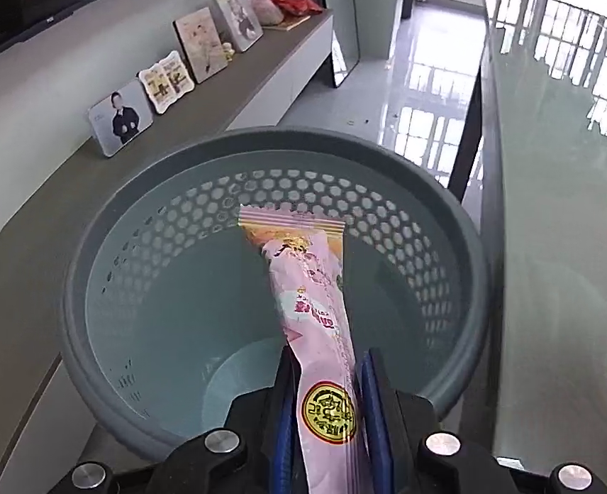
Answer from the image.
Question: Work out how far the grey-blue perforated trash basket located at <162, 229> is from the long pink snack wrapper located at <314, 315>. [centimeters] Leave out the unit.
Answer: 24.8

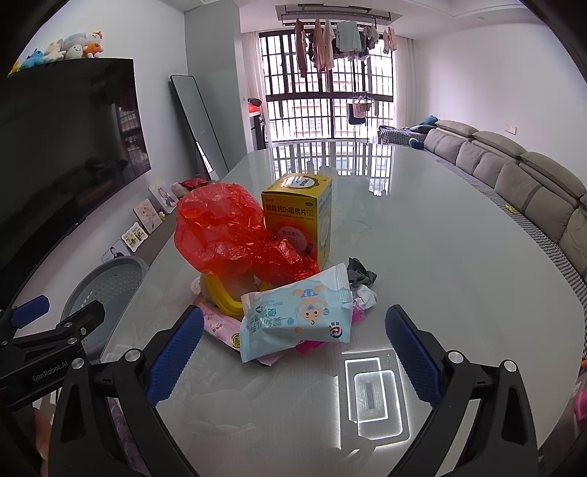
Question: Work out how far the red plastic bag located at <220, 229> is from the pale blue wipes packet located at <297, 319>. [centimeters] Leave out the unit.
Answer: 10.6

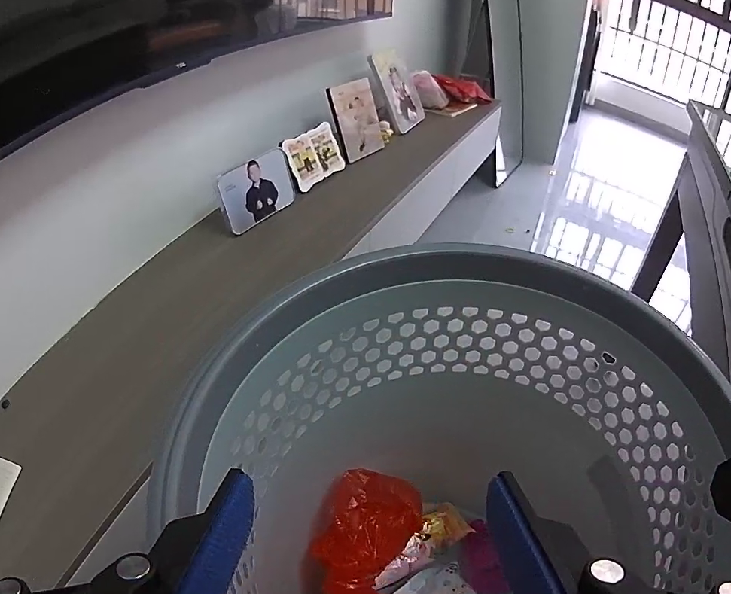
Question: Work out how far the red plastic bag located at <360, 565> is from the grey perforated basket located at <446, 278>. [centimeters] Leave out the unit.
Answer: 18.9

